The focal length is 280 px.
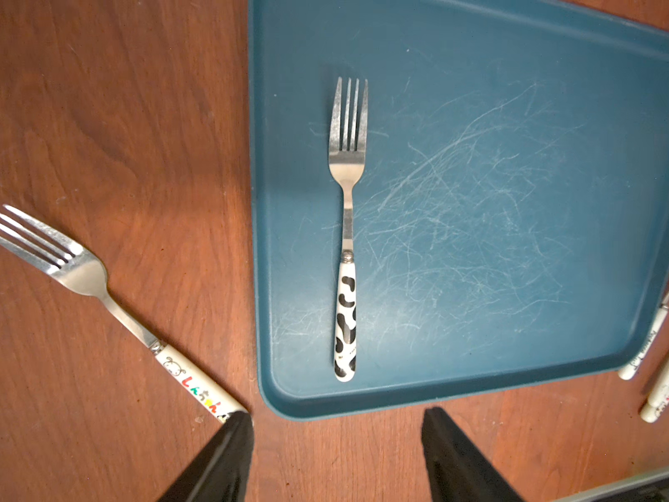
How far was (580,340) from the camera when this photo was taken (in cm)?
26.1

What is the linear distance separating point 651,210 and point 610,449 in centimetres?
26.6

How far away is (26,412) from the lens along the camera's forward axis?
0.558 ft

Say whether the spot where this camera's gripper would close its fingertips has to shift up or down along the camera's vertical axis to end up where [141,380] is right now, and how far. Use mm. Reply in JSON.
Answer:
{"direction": "down", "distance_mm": 26}

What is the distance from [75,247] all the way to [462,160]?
0.784 ft

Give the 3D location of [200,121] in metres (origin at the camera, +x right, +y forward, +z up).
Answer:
(-0.074, 0.158, 0.067)

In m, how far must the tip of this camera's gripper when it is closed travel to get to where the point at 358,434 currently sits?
0.163

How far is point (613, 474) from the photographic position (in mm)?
330

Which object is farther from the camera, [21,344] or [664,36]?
[664,36]

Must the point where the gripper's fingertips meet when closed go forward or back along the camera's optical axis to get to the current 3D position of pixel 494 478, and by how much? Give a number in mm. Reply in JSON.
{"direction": "back", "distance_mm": 33}

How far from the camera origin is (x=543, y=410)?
276 millimetres

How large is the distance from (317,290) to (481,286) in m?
0.131

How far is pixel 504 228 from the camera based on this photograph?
0.695 ft

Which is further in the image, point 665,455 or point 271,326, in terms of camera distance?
point 665,455

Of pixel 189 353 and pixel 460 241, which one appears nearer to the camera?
pixel 189 353

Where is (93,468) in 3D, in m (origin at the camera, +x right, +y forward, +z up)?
(-0.157, 0.186, -0.133)

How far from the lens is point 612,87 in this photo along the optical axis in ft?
0.680

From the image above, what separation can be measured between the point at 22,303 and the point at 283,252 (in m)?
0.143

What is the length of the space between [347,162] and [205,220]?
9.1 centimetres

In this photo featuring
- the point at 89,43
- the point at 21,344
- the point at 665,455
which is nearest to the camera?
the point at 89,43

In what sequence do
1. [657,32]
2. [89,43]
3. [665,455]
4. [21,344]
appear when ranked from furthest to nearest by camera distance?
[665,455] → [657,32] → [21,344] → [89,43]

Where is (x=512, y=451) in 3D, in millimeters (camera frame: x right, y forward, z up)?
(181, 278, -190)

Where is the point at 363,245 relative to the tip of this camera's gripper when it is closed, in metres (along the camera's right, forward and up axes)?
(0.017, 0.095, 0.054)

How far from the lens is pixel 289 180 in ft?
0.561

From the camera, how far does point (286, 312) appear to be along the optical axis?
189 millimetres

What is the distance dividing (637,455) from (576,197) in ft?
1.139

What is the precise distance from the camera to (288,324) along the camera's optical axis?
19.1 cm
